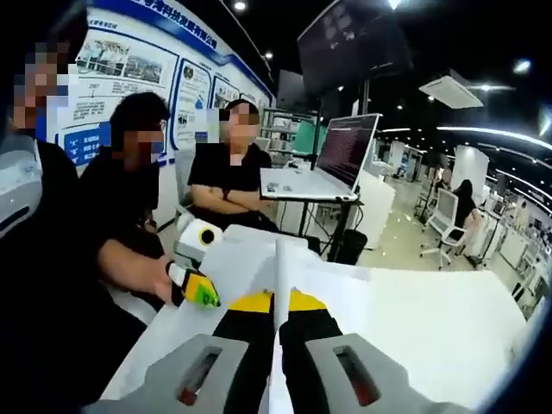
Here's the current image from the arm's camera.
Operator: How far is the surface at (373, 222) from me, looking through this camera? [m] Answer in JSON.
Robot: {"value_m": 1.780}
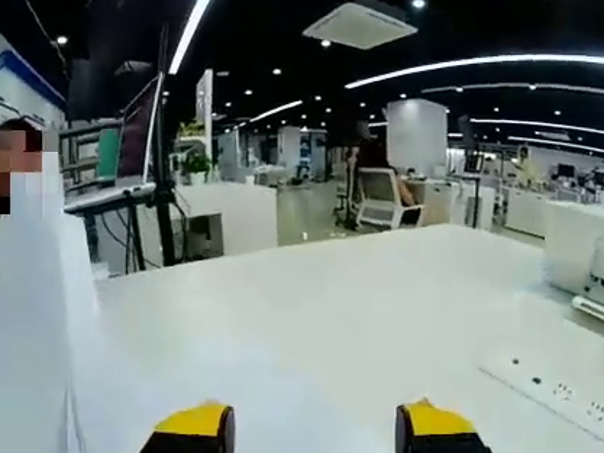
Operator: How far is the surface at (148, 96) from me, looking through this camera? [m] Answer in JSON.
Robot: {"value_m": 0.583}
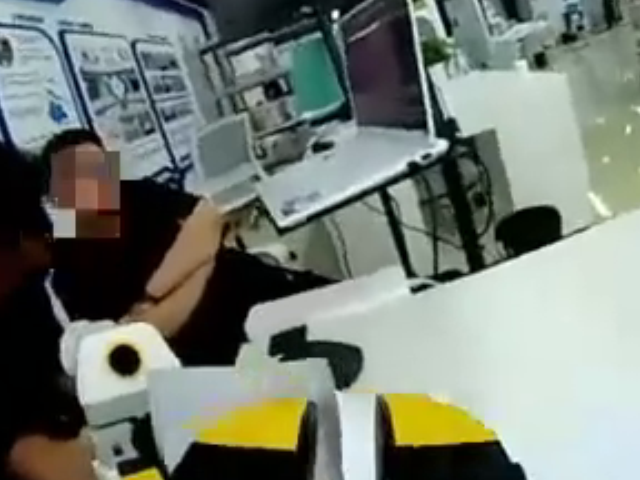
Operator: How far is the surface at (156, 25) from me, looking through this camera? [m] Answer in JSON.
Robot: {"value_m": 3.738}
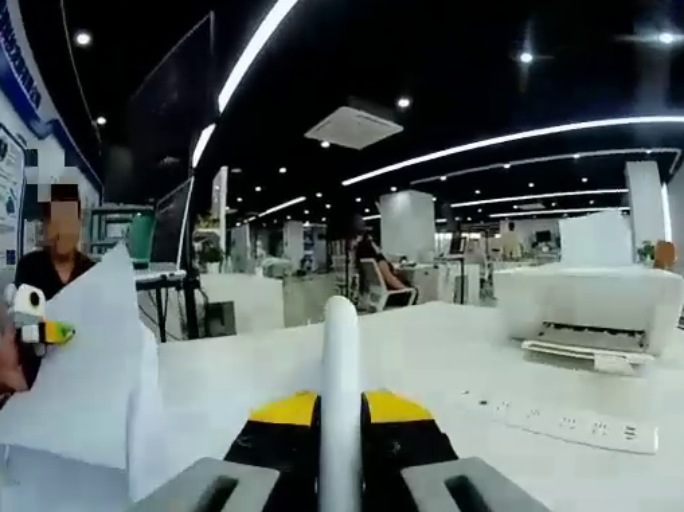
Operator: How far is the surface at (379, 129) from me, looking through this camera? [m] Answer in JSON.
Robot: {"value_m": 3.311}
